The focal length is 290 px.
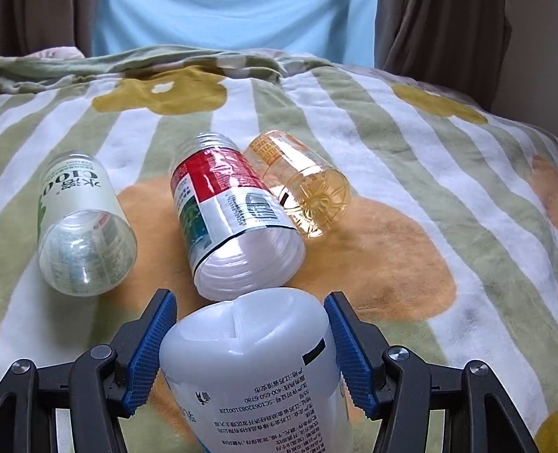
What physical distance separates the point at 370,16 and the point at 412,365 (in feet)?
4.173

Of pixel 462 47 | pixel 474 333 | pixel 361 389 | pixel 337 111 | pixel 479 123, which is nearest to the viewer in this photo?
pixel 361 389

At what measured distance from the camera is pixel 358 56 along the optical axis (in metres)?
1.035

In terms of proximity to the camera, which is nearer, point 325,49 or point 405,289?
point 405,289

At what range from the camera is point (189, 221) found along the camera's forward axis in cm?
16.0

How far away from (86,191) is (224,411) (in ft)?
0.461

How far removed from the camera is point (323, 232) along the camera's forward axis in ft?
0.727

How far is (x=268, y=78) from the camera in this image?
54.0 centimetres

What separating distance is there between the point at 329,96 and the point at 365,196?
28.7 cm

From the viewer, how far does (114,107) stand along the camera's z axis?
1.258 feet

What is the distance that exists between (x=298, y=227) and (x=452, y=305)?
12.6cm

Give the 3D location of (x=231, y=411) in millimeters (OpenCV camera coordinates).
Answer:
(-12, 51, 68)

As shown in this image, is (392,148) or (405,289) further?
(392,148)

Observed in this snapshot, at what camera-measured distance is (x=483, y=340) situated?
15.1 cm

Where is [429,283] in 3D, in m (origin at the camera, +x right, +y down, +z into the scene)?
(0.109, 0.041, 0.190)

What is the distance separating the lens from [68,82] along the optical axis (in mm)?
467

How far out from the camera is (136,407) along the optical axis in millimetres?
64

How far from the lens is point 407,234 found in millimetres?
232

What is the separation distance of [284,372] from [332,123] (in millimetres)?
385

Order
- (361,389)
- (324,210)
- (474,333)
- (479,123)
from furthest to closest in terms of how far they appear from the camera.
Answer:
(479,123) > (324,210) > (474,333) > (361,389)

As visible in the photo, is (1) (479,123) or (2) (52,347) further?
(1) (479,123)

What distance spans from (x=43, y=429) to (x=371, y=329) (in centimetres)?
10.8

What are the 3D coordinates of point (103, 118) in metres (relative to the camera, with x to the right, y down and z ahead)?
(-0.254, -0.159, 0.353)
